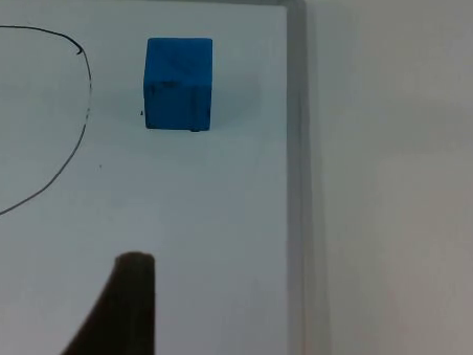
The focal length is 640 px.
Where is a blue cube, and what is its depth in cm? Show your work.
Position in the image: (178, 69)
Edge pixels: (177, 38), (177, 129)
Apparent size = 129 - 38 = 91 px
True size ≈ 6.7 cm
Distance = focal length · true size / apparent size = 640 · 6.7 / 91 = 47.1 cm
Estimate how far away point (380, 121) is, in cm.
47.0
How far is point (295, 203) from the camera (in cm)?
42.7
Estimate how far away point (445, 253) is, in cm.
39.9
